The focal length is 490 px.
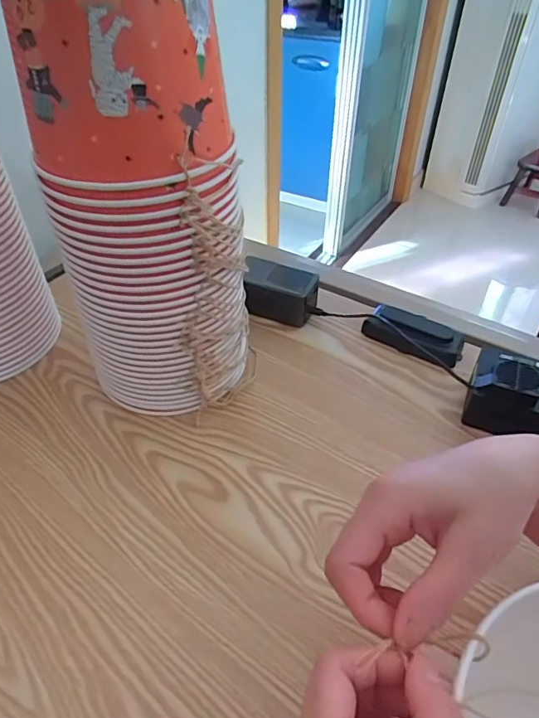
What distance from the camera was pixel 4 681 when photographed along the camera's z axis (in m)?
0.32

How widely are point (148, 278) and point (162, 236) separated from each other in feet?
0.15

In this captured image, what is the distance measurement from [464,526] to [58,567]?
30.5 cm

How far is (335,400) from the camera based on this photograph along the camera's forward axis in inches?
19.94

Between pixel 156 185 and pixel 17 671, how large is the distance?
1.119 feet

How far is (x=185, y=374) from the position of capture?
456 mm

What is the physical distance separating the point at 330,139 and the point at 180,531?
6.070ft

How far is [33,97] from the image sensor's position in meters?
0.31

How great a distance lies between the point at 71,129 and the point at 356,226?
2.05 meters

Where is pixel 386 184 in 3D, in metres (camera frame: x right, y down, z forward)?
(0.553, -0.827, 2.327)

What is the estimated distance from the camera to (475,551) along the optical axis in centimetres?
23.2

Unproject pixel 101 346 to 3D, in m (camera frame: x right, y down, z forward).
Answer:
(-0.159, -0.012, 0.456)

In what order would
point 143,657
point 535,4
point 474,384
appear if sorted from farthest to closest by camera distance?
1. point 535,4
2. point 474,384
3. point 143,657

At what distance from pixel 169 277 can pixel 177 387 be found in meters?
0.12

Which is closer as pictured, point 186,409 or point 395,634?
point 395,634

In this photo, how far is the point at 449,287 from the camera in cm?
208.7

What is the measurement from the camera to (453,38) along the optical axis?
6.077 feet

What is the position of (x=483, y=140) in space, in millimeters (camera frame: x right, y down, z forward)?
(1015, -1044, 2365)

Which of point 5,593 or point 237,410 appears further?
point 237,410

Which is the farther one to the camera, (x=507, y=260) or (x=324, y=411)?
(x=507, y=260)

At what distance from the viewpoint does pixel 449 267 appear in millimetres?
2052

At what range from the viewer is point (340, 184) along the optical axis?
2.17 m

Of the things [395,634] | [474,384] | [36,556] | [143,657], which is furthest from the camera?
[474,384]
